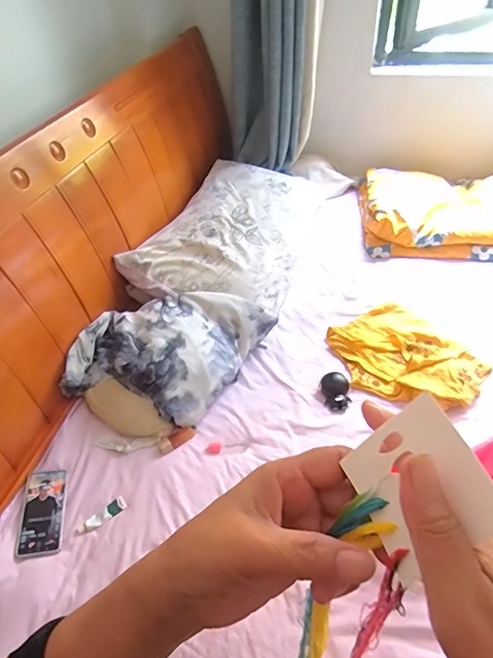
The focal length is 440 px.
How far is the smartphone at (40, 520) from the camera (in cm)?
84.7
